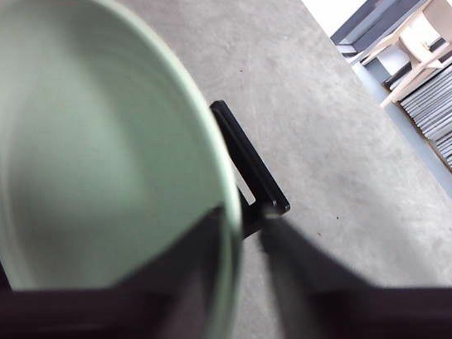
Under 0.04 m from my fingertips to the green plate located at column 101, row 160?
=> no
